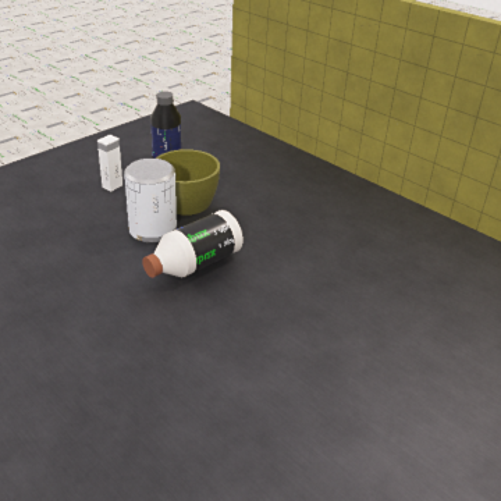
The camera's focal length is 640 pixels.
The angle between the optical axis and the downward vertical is 54 deg.
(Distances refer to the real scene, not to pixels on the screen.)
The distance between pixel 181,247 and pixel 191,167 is 259 mm.
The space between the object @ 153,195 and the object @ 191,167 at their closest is 7 mm.
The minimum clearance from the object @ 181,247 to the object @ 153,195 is 40 mm.
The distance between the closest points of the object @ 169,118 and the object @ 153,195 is 163 mm.
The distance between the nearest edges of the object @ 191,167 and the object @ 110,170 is 69 mm.
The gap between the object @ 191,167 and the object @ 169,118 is 64 mm.
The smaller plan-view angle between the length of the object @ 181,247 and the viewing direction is 47 deg.
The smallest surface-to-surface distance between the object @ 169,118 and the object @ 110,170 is 87 mm.
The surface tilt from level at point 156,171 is 1 deg.
